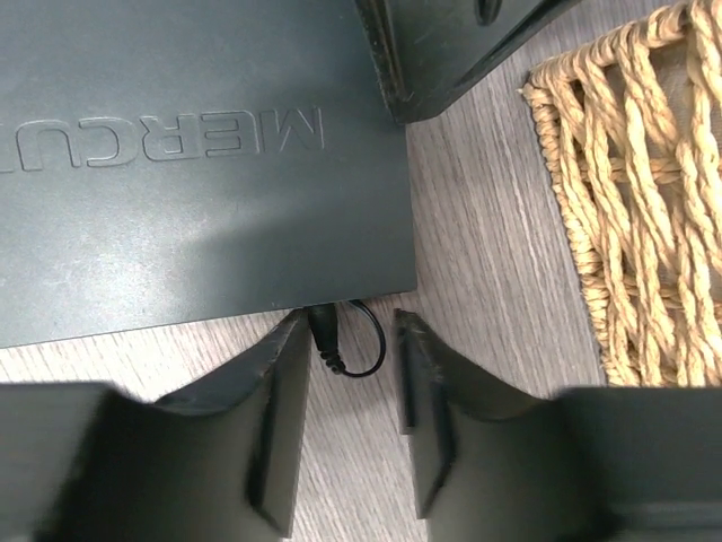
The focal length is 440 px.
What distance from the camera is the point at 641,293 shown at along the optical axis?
13.9 cm

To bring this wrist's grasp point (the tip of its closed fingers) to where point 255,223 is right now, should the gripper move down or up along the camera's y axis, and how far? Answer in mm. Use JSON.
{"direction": "up", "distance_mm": 31}

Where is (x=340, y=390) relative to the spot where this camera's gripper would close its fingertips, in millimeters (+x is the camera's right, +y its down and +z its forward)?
(-5, 26, 13)

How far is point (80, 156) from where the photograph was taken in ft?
0.362

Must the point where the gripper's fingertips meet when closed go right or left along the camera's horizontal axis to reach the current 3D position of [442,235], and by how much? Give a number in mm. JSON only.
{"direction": "right", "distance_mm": 32}

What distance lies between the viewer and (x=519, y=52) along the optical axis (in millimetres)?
156

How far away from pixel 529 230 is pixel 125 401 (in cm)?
15.5

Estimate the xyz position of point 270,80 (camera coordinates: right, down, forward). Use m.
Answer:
(-0.025, -0.051, 0.117)

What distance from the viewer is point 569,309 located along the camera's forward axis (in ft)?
0.577

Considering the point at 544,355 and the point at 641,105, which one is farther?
the point at 544,355

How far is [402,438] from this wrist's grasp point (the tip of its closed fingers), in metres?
0.054

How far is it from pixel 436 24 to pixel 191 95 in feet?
0.213

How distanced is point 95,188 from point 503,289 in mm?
138

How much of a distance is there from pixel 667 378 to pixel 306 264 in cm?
12.6

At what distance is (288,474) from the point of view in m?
0.106

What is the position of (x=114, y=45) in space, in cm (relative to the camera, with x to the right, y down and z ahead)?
(-6.2, -5.6, 10.8)

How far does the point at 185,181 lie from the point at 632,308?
0.490 feet

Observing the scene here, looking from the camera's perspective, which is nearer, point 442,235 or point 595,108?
point 595,108

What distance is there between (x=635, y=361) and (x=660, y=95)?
3.87 inches

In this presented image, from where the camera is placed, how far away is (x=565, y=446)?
37mm

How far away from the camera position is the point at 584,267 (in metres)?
0.168

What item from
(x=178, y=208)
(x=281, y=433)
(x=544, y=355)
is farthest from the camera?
(x=544, y=355)

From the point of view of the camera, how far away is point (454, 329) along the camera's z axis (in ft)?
0.549

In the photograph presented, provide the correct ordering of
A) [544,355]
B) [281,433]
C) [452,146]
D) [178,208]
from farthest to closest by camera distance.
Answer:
[544,355]
[452,146]
[178,208]
[281,433]

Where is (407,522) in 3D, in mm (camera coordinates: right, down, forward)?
(18, 101, 176)

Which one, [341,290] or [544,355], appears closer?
[341,290]

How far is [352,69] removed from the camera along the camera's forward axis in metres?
0.121
